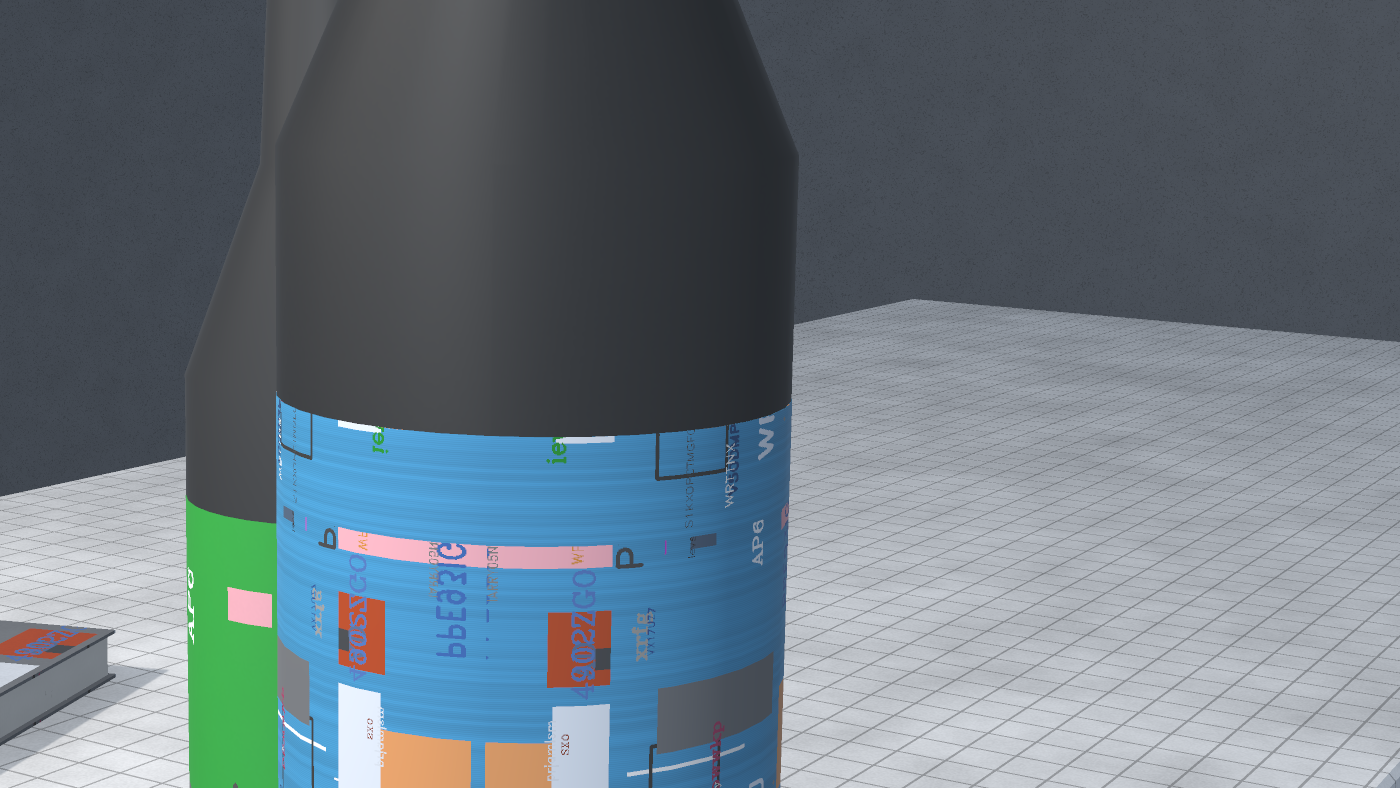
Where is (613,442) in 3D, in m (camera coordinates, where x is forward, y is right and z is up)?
(0.302, -0.012, -0.006)

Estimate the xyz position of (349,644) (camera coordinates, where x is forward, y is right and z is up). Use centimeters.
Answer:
(31.2, -4.8, -3.4)

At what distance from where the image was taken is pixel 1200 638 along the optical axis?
78.1 centimetres

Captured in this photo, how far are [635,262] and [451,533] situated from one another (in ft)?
0.143

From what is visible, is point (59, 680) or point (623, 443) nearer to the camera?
point (623, 443)

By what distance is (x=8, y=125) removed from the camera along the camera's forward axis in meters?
4.306

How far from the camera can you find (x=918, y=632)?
30.70 inches

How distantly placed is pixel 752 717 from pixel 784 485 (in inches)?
1.33

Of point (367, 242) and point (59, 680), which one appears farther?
point (59, 680)

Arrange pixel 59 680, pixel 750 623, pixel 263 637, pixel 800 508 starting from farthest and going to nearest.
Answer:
pixel 800 508 → pixel 59 680 → pixel 263 637 → pixel 750 623

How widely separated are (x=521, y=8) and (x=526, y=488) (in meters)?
0.063

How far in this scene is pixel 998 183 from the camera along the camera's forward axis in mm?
3650

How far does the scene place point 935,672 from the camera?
0.732m

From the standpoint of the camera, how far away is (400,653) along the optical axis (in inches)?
12.12

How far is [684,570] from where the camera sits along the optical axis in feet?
1.018

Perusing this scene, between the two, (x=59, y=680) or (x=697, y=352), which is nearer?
(x=697, y=352)

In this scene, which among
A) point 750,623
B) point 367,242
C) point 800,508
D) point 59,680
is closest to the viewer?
point 367,242

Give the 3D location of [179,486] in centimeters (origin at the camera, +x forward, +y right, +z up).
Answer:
(99.0, -22.7, -4.0)

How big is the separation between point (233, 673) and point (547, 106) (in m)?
0.159

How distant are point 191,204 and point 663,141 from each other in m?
4.011

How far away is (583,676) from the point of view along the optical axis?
1.005ft

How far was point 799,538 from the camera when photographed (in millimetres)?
919
